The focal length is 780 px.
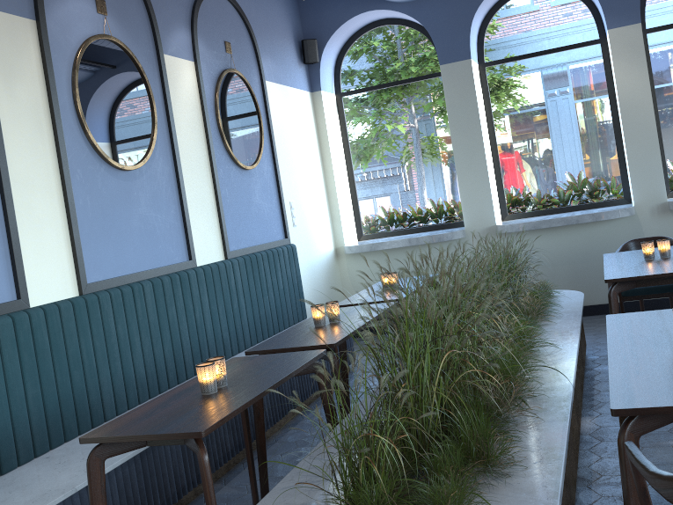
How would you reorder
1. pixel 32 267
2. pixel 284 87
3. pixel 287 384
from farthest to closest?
1. pixel 284 87
2. pixel 287 384
3. pixel 32 267

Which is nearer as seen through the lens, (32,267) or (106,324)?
(32,267)

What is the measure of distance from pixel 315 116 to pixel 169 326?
3.97 metres

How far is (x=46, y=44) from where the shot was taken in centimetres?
422

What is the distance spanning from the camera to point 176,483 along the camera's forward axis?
3963 mm

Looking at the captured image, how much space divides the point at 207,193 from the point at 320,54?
3057mm

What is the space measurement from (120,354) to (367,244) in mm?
3917

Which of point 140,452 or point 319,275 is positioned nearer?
point 140,452

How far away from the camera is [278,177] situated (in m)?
7.10

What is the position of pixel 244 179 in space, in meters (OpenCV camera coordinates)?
(-0.77, -0.61, 6.46)

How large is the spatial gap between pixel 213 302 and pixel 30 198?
1.81 metres

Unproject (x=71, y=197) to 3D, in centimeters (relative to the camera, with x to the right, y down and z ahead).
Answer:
(-146, -30, 428)

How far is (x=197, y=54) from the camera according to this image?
5.89 metres

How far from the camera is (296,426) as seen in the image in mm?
5300

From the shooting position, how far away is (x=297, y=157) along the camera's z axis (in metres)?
7.69

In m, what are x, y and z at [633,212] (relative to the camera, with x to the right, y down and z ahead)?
(2.78, -0.38, 7.35)

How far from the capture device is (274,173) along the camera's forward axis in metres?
7.07

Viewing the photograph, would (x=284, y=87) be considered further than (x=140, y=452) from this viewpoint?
Yes

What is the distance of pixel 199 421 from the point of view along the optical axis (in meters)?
2.70

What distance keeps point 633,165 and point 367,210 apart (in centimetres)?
285

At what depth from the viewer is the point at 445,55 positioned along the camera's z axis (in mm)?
7841

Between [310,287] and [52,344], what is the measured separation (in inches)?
151

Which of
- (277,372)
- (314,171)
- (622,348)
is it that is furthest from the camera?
(314,171)
